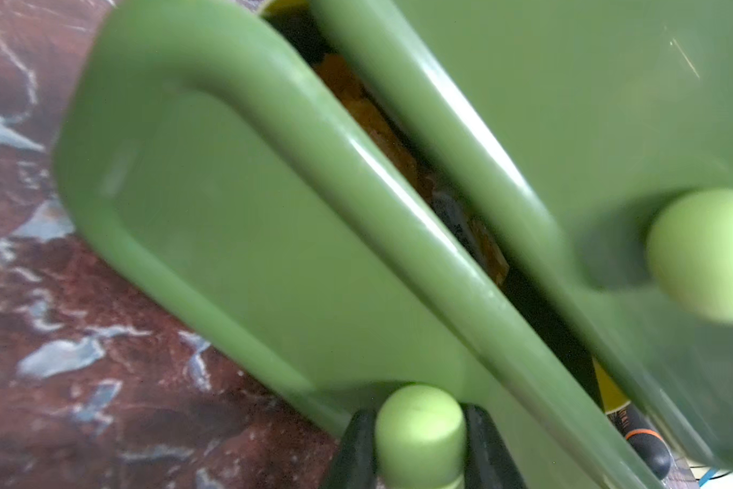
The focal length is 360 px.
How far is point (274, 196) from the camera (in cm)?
6.8
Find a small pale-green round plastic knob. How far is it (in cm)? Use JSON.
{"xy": [725, 248], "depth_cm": 6.0}
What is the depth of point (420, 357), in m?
0.085
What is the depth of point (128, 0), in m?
0.056
